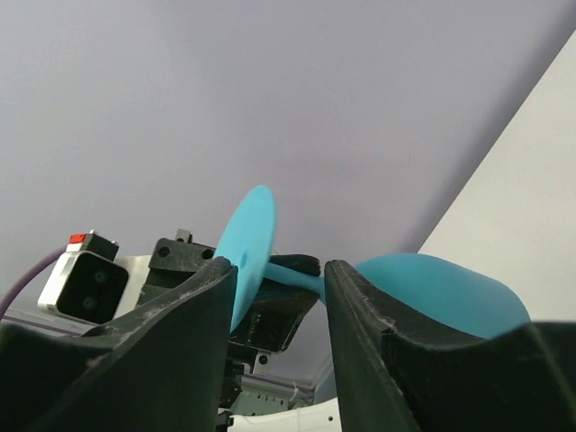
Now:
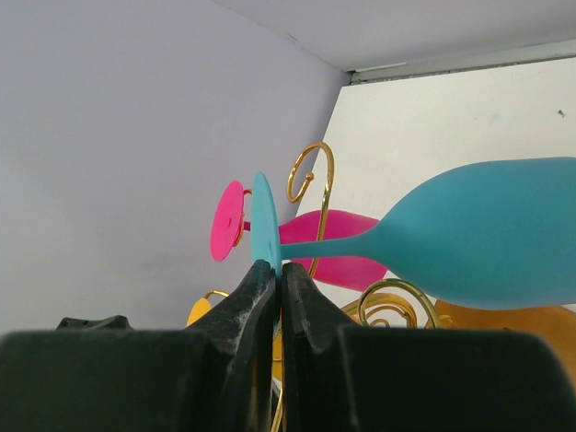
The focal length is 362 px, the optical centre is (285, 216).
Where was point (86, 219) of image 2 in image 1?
[231, 100]
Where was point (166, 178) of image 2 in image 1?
[340, 61]
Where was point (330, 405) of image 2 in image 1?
on the gripper
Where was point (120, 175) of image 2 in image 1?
[285, 45]
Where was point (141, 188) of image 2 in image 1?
[306, 69]
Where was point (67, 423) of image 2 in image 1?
on the gripper
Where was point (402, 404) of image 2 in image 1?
on the gripper
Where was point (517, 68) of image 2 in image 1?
out of view
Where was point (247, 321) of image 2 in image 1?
on the gripper
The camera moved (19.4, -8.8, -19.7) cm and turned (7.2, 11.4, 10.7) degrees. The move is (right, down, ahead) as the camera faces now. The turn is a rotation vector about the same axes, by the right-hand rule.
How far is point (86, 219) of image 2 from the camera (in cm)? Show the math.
Match in image 1: (231, 100)
Lens distortion: small
Without the rotation = (231, 100) rotated by (-7.2, -11.4, -10.7) degrees = (140, 162)
Disparity in y = 162 - 219 = -57 px
Pixels from centre = 162 - 216 = -54 px
Depth = (focal length · move down - pixels from centre · move ahead) / disparity = (362 · (-8.8) - (-54) · (-19.7)) / (-57) = (-3185.6 - 1063.8) / (-57) = -4249.4 / (-57) = 74.6 cm
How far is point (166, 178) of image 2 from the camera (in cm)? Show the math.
Match in image 1: (340, 61)
Lens distortion: small
Without the rotation = (340, 61) rotated by (-7.2, -11.4, -10.7) degrees = (243, 112)
Disparity in x = 243 - 166 = 77 px
Pixels from centre = 243 - 285 = -42 px
Depth = (focal length · move right - pixels from centre · move ahead) / disparity = (362 · 19.4 - (-42) · (-19.7)) / 77 = (7022.8 - 827.4) / 77 = 6195.4 / 77 = 80.5 cm
